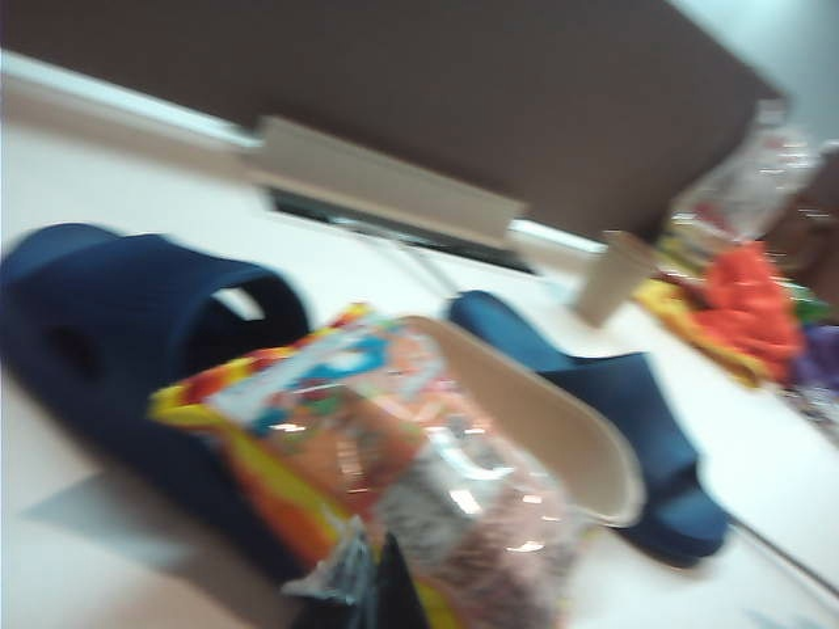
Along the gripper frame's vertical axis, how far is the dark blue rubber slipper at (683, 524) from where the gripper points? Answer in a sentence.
The gripper's vertical error to the dark blue rubber slipper at (683, 524), expressed in its own frame, is 0.235 m down.
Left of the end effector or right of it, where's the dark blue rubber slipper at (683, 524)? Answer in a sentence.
With the gripper as reference, the dark blue rubber slipper at (683, 524) sits to the right.
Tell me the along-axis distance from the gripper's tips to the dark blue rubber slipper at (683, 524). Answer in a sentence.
Projected onto the approach axis, the distance from the fingertips to the dark blue rubber slipper at (683, 524) comes to 0.218 m.
